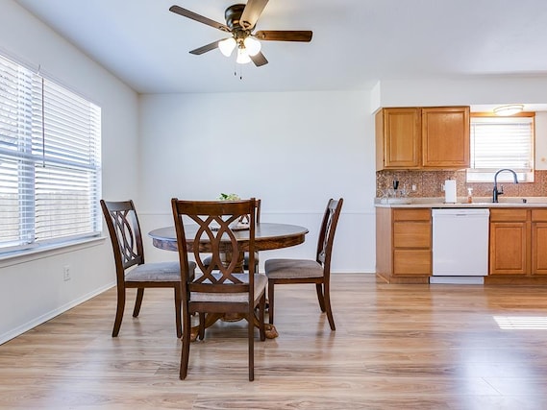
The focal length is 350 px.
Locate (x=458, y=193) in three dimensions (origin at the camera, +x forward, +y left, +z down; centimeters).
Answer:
(445, -233, -15)

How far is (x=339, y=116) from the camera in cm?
453

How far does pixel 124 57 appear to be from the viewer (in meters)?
3.36

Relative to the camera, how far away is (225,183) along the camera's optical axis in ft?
15.0

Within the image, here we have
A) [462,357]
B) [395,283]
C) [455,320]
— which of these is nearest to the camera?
[462,357]

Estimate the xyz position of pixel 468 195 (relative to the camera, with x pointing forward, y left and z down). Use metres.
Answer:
(4.41, -2.44, -0.12)

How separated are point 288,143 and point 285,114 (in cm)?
38

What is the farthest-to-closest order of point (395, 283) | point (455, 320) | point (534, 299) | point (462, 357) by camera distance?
point (395, 283), point (534, 299), point (455, 320), point (462, 357)

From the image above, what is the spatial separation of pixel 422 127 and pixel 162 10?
3042mm

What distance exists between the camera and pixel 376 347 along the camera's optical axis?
7.27 feet

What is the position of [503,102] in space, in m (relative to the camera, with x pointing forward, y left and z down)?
(4.06, -2.65, -1.19)

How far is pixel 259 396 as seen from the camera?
1.66m

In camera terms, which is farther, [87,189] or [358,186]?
[358,186]

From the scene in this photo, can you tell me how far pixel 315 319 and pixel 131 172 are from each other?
299cm

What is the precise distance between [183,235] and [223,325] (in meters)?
1.08

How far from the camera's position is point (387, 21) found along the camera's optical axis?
2.72m

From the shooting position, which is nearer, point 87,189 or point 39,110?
point 39,110

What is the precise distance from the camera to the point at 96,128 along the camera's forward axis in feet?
11.8

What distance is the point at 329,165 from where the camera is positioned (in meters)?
4.53

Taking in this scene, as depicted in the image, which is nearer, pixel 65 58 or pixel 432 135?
pixel 65 58

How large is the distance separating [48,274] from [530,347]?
346cm

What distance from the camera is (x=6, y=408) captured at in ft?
5.13

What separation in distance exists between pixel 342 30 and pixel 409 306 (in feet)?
7.91
